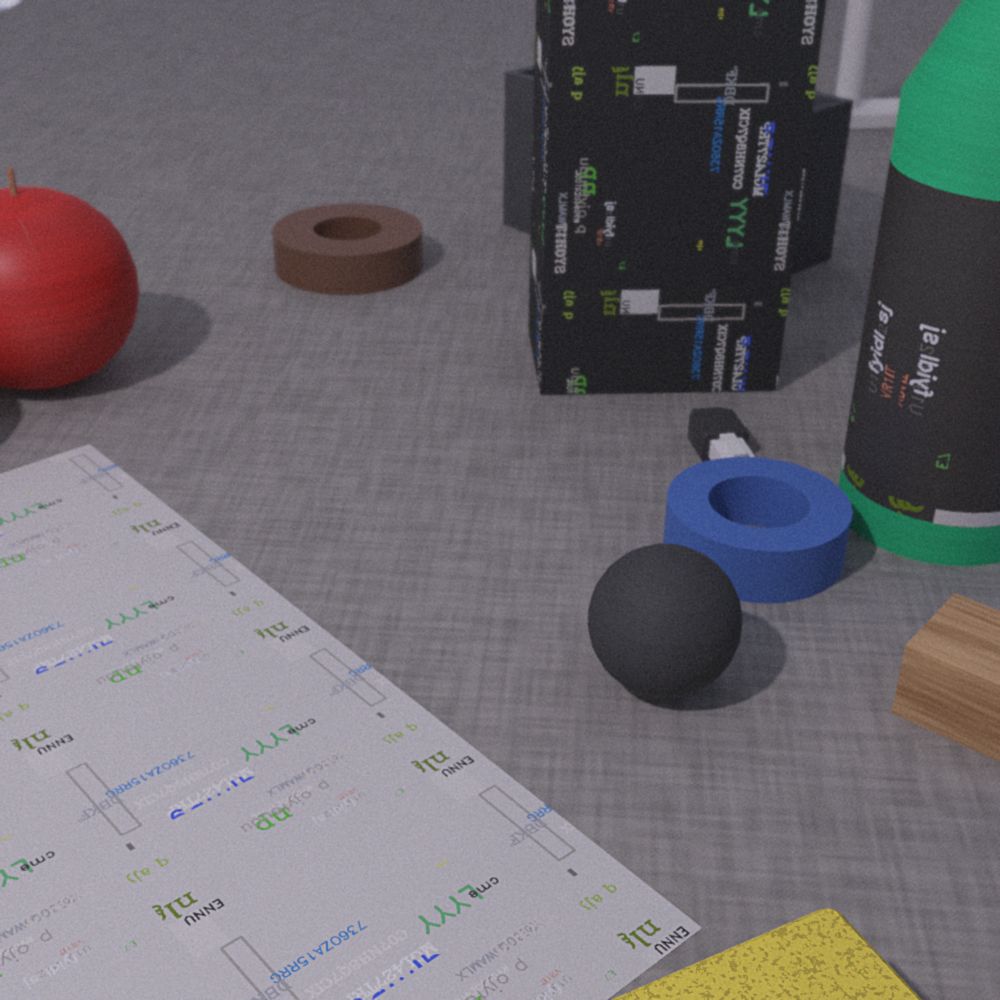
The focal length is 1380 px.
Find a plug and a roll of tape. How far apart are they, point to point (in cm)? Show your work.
Plug: at (717, 434), depth ≈ 49.2 cm
Roll of tape: at (762, 503), depth ≈ 45.6 cm
Offset across the image ≈ 2.6 cm
Depth offset = 49.2 - 45.6 = 3.6 cm
Distance = √(offset across the image² + depth offset²) = √(2.6² + 3.6²) = 4.4 cm
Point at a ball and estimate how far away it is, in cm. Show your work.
Pixel: (665, 620)
Edges: (610, 565), (719, 675)
Size in the image = √((719 - 610)² + (675 - 565)²) = 155 px
Actual size ≈ 4.1 cm
Distance = focal length · actual size / size in the image = 1380 · 4.1 / 155 = 36.5 cm
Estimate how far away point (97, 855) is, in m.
0.33
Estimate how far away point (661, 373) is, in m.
0.54
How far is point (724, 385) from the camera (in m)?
0.54
